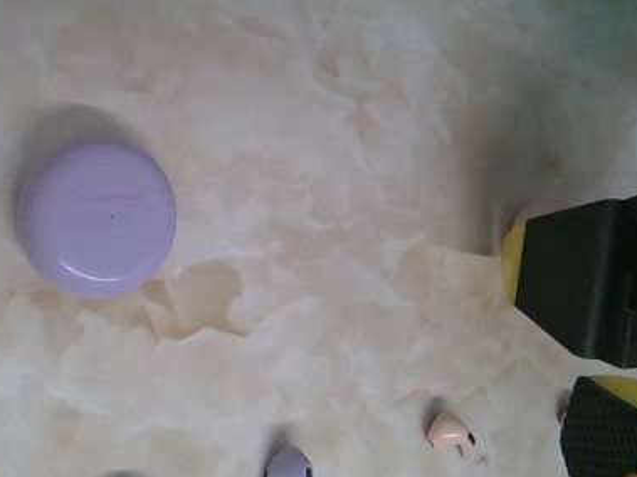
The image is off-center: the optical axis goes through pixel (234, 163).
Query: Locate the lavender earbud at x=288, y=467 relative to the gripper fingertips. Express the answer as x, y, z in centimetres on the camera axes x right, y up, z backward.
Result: [1.8, -7.4, -13.9]
